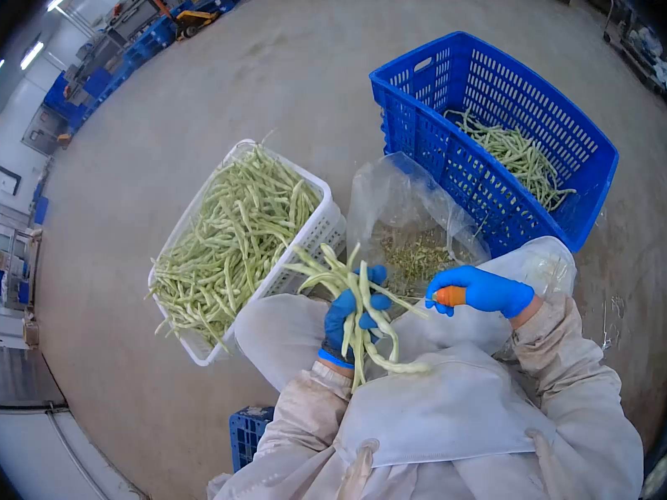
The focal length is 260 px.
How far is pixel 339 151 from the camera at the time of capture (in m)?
1.150

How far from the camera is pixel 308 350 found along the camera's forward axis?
0.422 meters

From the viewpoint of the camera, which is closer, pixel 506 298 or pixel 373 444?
pixel 373 444

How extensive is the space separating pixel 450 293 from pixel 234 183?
0.617 metres

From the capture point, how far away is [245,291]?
2.072ft

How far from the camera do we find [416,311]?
0.338 m

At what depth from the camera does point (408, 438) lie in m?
0.170

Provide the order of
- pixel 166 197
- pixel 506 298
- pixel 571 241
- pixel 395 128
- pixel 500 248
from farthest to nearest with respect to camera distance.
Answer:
pixel 166 197
pixel 395 128
pixel 500 248
pixel 571 241
pixel 506 298

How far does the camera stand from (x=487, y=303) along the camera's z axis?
0.293 m

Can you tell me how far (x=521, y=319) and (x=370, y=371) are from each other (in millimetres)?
254

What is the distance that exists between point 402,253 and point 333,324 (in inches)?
21.63

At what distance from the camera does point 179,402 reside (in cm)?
96.8

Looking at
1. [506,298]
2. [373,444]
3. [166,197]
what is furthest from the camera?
[166,197]

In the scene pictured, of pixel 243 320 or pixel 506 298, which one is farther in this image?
pixel 243 320

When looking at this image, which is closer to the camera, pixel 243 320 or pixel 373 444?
pixel 373 444

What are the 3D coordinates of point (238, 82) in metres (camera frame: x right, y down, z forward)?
(-0.650, -1.154, 1.397)

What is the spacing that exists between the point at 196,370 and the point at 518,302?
1.236m

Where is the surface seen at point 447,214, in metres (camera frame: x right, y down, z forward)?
(0.345, -0.110, 0.726)

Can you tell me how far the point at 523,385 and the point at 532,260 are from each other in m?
0.215

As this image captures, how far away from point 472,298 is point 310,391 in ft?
0.864

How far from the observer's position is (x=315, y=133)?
1.212 meters

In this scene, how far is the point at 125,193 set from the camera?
1382 mm

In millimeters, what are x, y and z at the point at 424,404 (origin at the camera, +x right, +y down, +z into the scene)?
(92, 154, 213)
